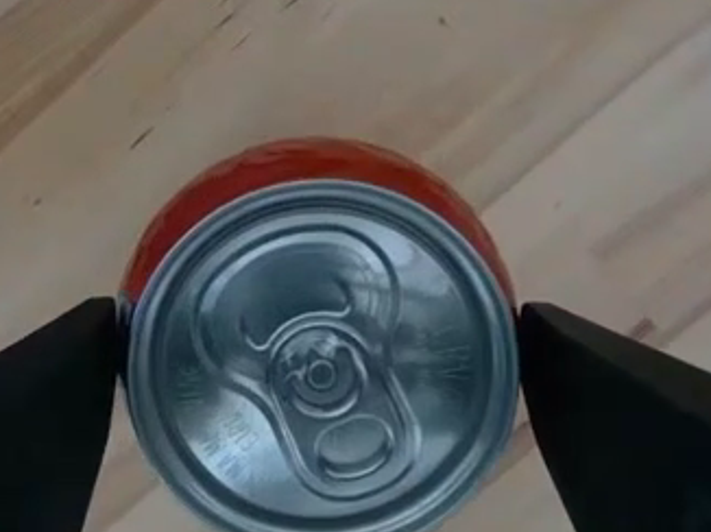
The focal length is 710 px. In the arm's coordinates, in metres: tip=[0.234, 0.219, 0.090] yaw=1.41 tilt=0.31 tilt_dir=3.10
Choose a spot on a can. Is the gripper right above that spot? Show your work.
Can: at (323, 384)
Spot straight below the gripper: (338, 342)
Gap right in the image ~ -0.002 m
Gap up in the image ~ -0.004 m
Image right, in the arm's axes = (cos(yaw), sin(yaw)) = (cos(1.41), sin(1.41)) = (0.160, 0.987)
Image up, in the arm's axes = (-sin(yaw), cos(yaw)) = (-0.987, 0.160)
Move = gap right * image right + gap up * image up = -0.002 * (0.160, 0.987) + (-0.004) * (-0.987, 0.160) = (0.004, -0.003) m
Goal = tip + move = (0.234, 0.219) + (0.004, -0.003) = (0.238, 0.216) m
Length of the move = sqrt(0.004**2 + (-0.003)**2) = 0.005 m
Lined up (within 0.02 m)? 0.005 < 0.02, so yes
